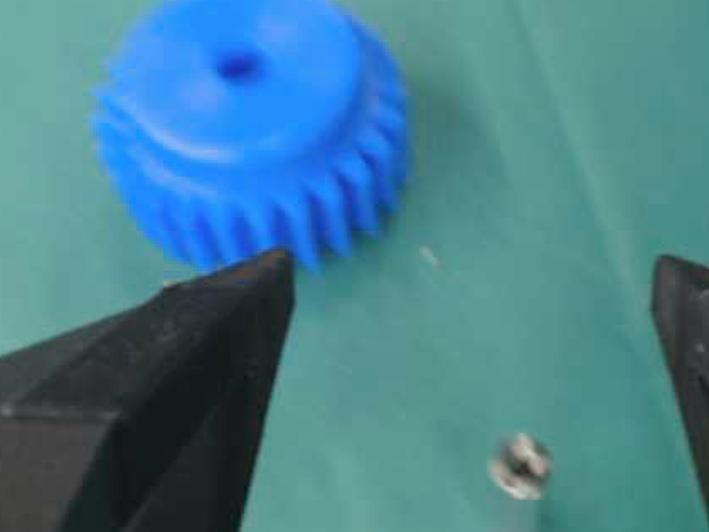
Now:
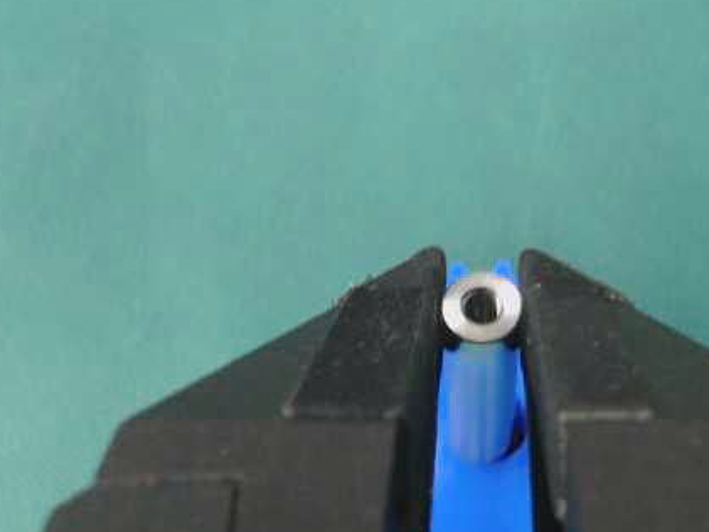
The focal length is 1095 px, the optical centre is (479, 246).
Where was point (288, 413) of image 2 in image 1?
on the gripper
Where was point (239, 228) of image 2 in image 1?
[64, 10]
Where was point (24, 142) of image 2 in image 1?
out of view
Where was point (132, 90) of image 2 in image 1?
out of view
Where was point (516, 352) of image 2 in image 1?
moved
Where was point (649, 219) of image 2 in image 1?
out of view
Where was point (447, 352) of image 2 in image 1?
moved
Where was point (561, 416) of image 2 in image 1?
on the gripper
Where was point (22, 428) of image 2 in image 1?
out of view
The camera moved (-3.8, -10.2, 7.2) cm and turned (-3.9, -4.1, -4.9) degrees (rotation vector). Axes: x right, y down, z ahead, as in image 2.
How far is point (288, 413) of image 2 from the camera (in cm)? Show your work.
Match in image 1: it moves with the camera, so can't triangulate
Depth ≈ 9.7 cm
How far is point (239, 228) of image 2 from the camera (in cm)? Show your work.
Match in image 1: (64, 10)
Lens distortion: small
Without the rotation = (64, 10) rotated by (3.9, 4.1, 4.9) degrees = (169, -94)
Disparity in y = -94 − 228 = -322 px
Pixels from centre = -94 − 246 = -340 px
Depth = (focal length × move down − pixels from centre × move ahead) ÷ disparity = (1095 × (-10.2) − (-340) × 7.2) ÷ (-322) = (-11169 − (-2448)) ÷ (-322) = -8721 ÷ (-322) = 27.1 cm
